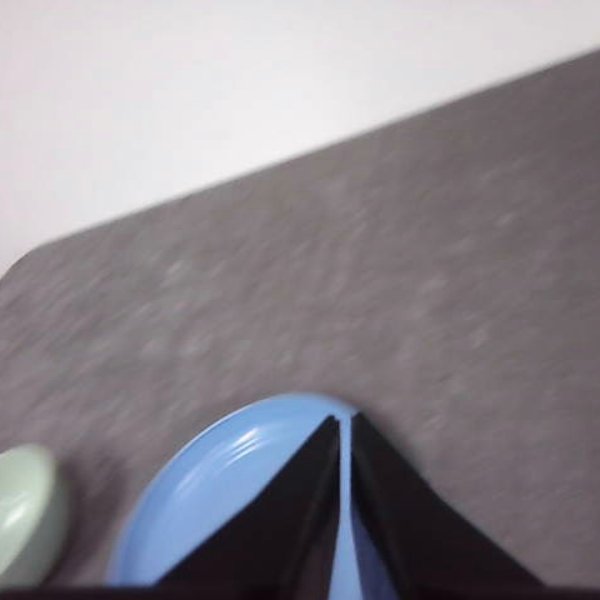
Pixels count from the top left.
Determine the displacement, expressed in the gripper frame, that brings the fingertips to the plate @ x=225, y=481. left by 3.3 inches, then down by 7.8 inches, then forward by 8.9 inches
